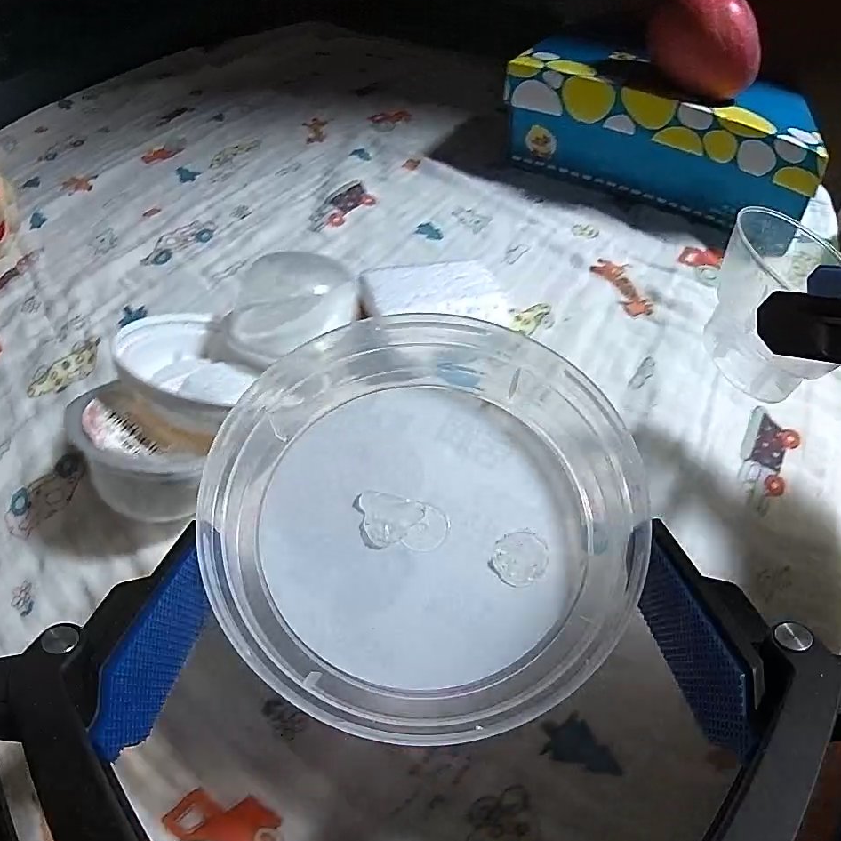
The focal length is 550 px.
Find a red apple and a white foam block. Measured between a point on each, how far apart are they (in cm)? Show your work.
Red apple: at (701, 36), depth: about 25.3 cm
White foam block: at (430, 289), depth: about 25.0 cm
Gap in the image plane: about 23.6 cm
Depth gap = 25.3 - 25.0 = 0.3 cm
Total distance = sqrt(gap in the image plane^2 + depth gap^2) = sqrt(23.6^2 + 0.3^2) = 23.6 cm
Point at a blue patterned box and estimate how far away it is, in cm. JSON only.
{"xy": [593, 116], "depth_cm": 31.6}
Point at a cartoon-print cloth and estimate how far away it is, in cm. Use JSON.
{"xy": [583, 798], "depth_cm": 13.0}
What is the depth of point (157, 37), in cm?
53.8
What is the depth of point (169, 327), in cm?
22.7
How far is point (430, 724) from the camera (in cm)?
9.5
